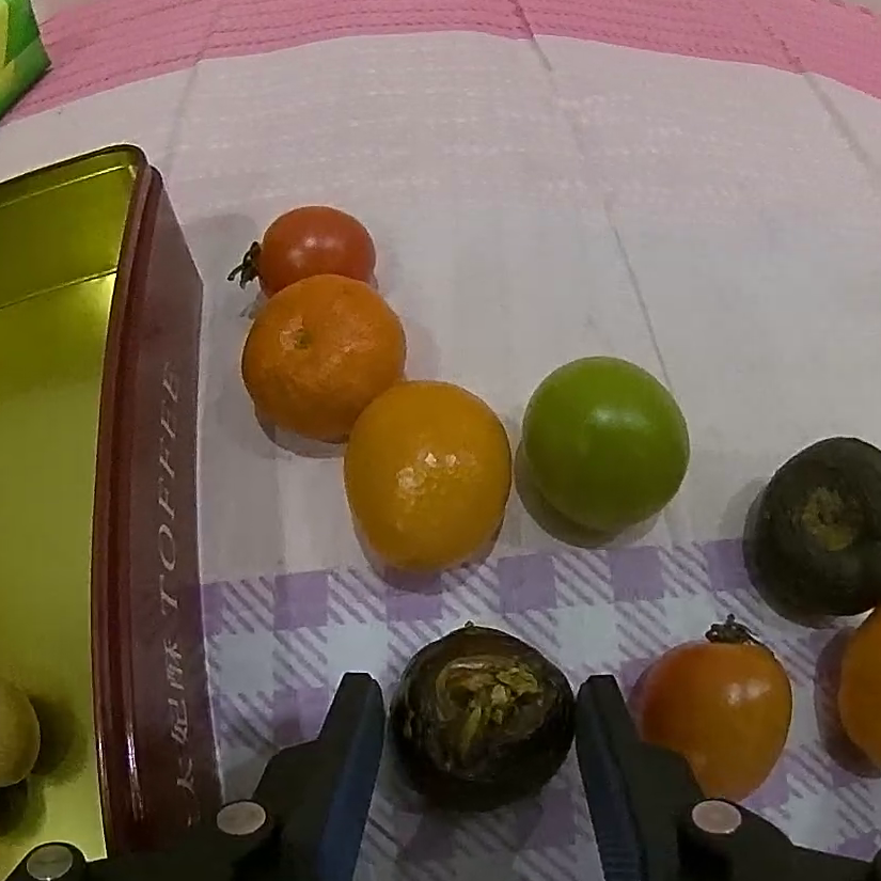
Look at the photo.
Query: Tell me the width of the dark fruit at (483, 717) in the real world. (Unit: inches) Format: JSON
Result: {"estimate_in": 1.3}
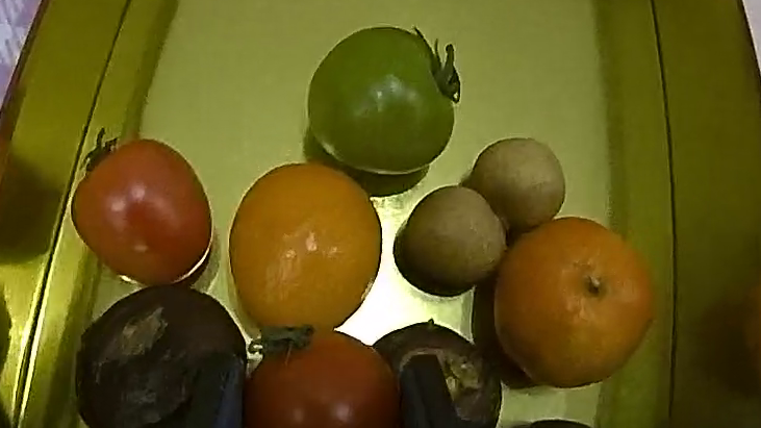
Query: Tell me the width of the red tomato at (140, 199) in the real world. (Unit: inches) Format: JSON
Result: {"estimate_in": 1.3}
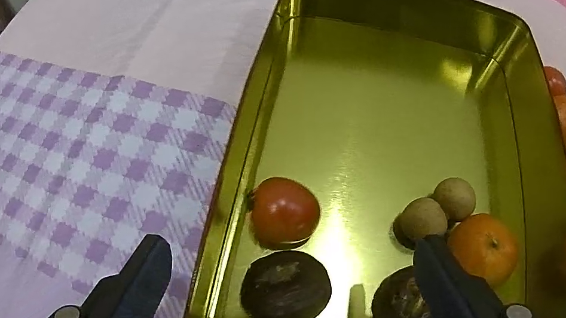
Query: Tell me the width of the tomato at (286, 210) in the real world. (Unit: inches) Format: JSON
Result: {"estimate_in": 1.3}
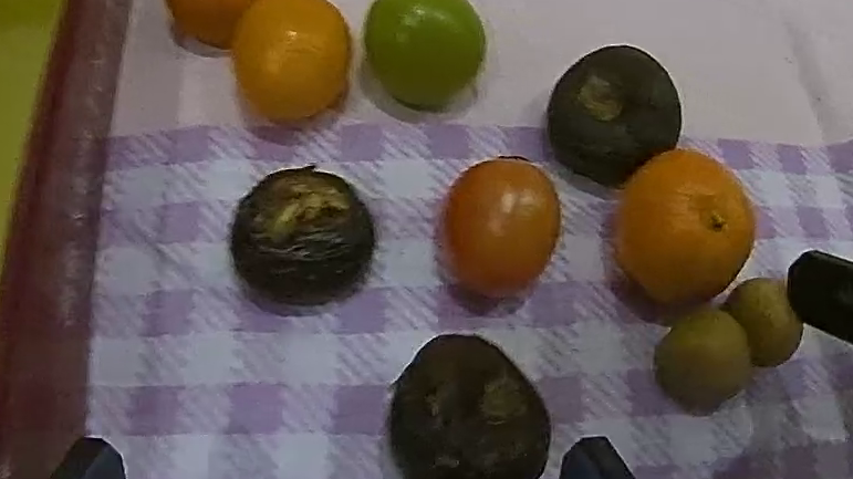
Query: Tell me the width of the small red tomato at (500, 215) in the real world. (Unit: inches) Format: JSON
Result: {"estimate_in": 1.1}
